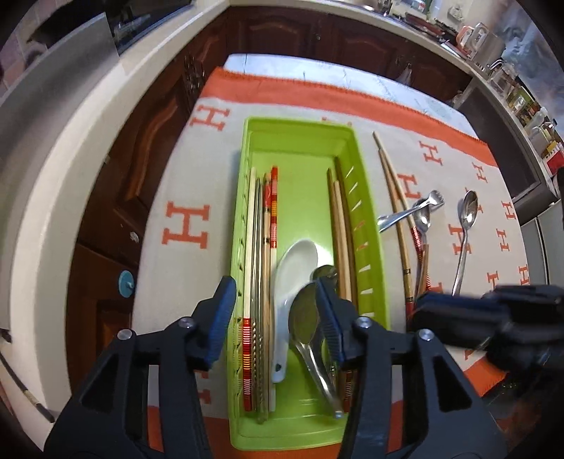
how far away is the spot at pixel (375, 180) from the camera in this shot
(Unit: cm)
24.4 cm
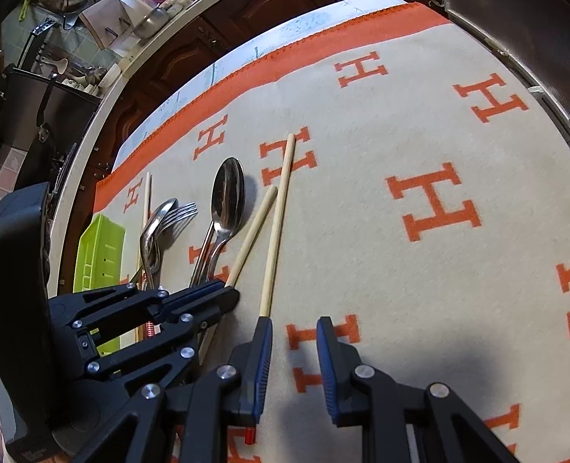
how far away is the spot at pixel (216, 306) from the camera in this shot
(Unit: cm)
15.2 cm
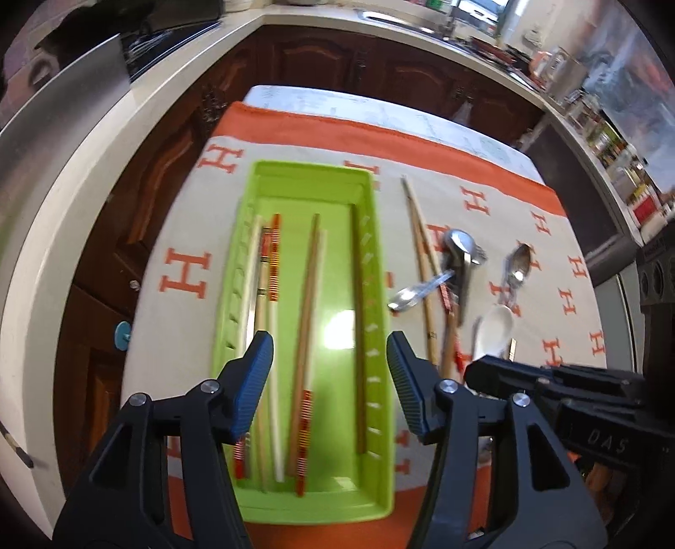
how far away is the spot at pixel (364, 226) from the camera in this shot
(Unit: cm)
23.9 cm
